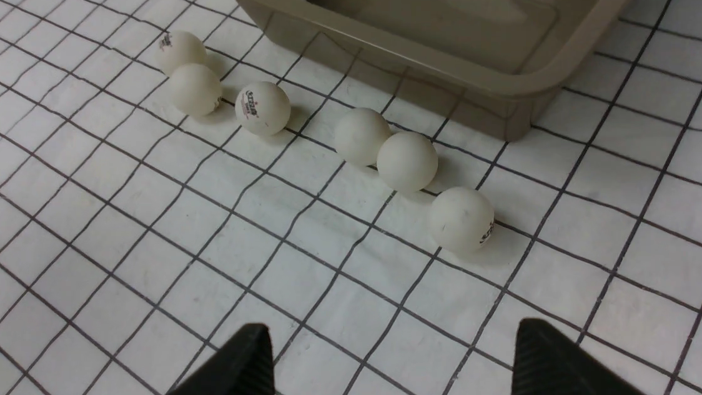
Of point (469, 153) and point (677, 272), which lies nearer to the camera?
point (677, 272)
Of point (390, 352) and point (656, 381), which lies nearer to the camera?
point (656, 381)
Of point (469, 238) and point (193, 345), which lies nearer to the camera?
point (469, 238)
